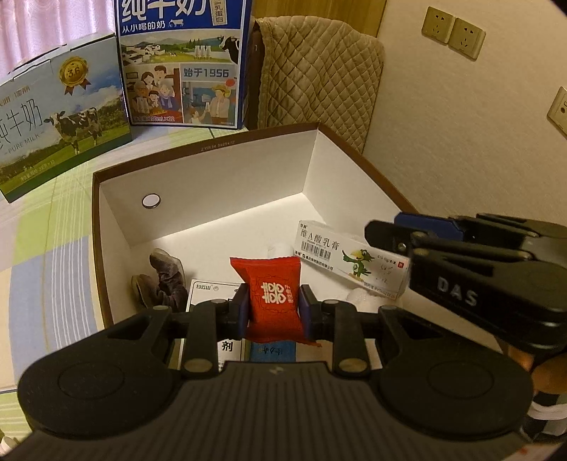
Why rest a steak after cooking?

Resting lets the juices settle so less runs out when the steak is cut.

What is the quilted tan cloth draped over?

The quilted tan cloth is draped over what looks like a wooden chair back.

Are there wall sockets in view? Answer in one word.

Yes

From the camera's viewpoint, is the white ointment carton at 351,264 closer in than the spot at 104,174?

No.

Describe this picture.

A black gripper holds a red packet above an open box with white insides and a brown rim, with printed cartons on the table behind it.

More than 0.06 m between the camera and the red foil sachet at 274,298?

Yes.

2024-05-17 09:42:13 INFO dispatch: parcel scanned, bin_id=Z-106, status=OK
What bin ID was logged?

Z-106

